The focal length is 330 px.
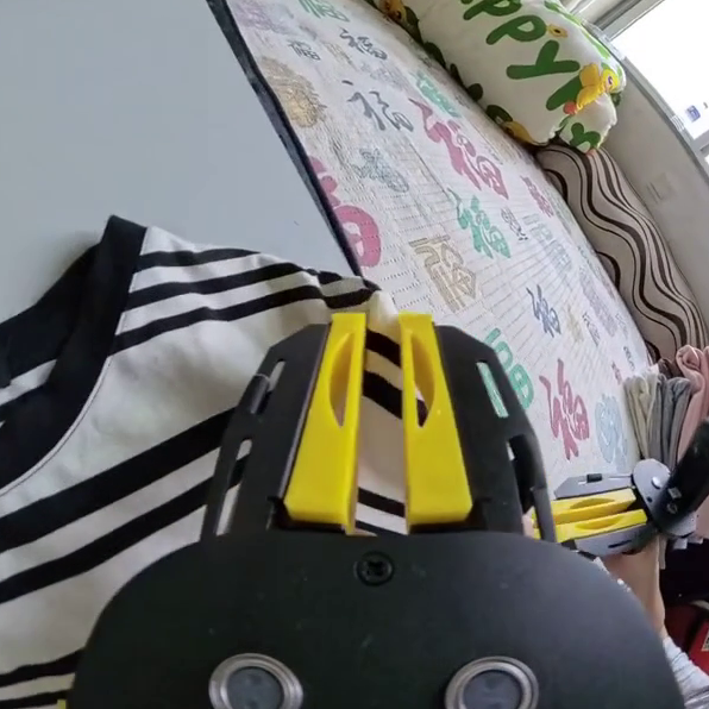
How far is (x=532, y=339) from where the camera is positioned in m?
0.375

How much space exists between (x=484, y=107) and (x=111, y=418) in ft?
3.825

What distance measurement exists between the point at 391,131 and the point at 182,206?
331 mm

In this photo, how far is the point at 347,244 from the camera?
0.847 ft

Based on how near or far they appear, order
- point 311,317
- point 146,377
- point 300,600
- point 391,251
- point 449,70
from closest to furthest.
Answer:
point 300,600 → point 146,377 → point 311,317 → point 391,251 → point 449,70

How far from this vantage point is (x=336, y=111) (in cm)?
33.7

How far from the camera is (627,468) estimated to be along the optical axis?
0.442m

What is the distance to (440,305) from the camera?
11.92 inches

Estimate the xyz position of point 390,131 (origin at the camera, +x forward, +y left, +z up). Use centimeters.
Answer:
(38.4, -4.5, 30.0)

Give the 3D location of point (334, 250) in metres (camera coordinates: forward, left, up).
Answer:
(0.242, 0.015, 0.078)

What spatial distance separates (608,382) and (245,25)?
85.2 cm

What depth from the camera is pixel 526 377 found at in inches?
13.43

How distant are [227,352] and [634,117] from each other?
1644mm

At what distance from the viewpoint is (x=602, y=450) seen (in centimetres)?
39.8

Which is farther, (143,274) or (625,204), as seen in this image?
(625,204)

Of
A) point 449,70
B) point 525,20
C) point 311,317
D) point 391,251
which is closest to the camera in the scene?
point 311,317

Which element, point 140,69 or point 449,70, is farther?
point 449,70

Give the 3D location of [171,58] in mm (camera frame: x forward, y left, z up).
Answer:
(217, 193, 280)

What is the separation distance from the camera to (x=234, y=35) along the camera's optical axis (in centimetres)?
29.3

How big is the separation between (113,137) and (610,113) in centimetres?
128.0

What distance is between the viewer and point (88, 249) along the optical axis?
13.6 cm

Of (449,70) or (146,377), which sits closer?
(146,377)

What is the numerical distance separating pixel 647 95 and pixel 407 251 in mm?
1509
